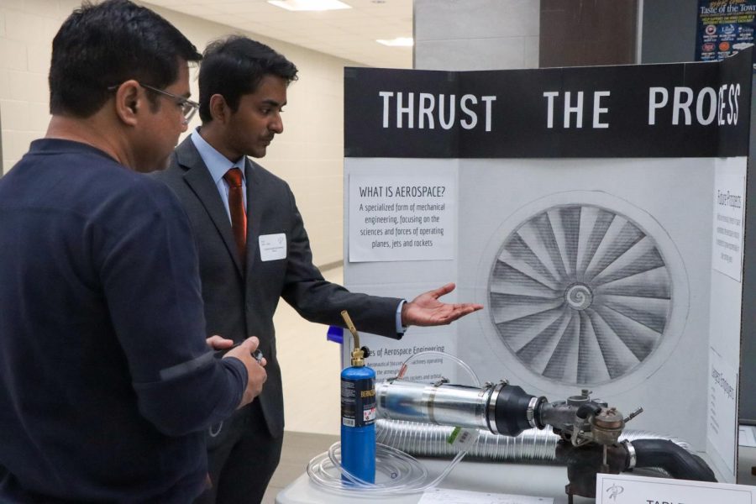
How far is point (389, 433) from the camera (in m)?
1.359
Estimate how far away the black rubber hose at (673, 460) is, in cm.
122.2
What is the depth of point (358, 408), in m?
1.286
